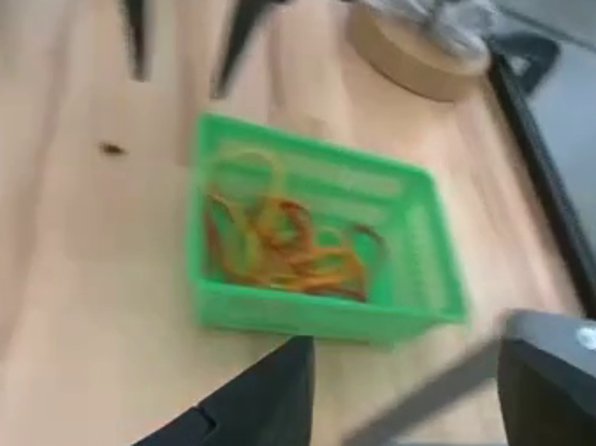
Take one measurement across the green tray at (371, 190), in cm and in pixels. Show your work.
Real size ≈ 11.4 cm
Opposite edges: (321, 336), (338, 147)
Apparent size = √((338 - 321)² + (336 - 147)²) = 190 px
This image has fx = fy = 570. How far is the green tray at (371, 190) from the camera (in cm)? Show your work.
Depth = focal length × real size / apparent size = 570 × 11.4 / 190 = 34.2 cm
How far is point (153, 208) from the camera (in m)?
0.333
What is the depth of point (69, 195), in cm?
31.2
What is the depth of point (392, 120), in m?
0.490
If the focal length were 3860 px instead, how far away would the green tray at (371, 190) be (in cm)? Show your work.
Depth = focal length × real size / apparent size = 3860 × 11.4 / 190 = 231.6 cm
